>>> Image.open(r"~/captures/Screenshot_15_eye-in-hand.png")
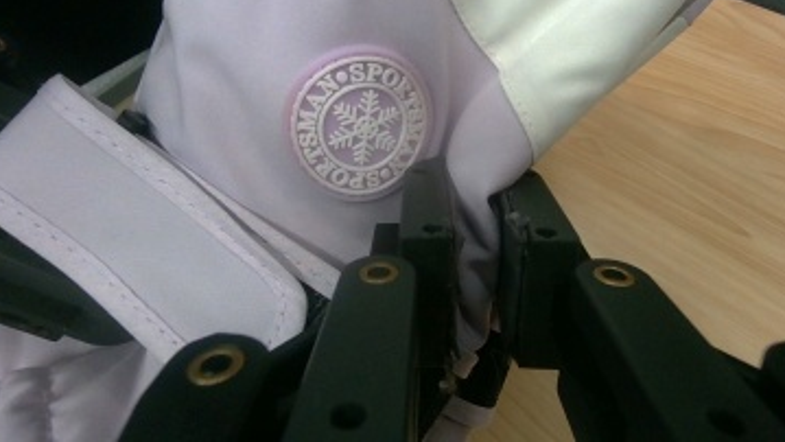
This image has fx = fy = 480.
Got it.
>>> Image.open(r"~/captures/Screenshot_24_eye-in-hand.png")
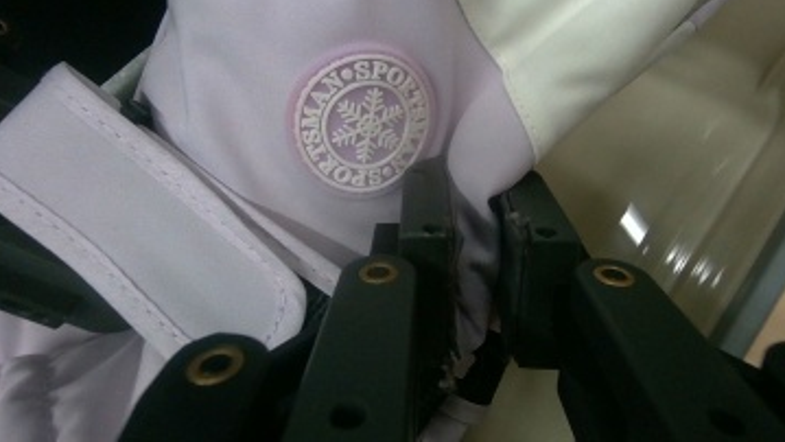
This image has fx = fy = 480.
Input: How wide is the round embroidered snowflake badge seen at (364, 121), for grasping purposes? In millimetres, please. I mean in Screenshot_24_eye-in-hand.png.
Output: 25 mm or so.
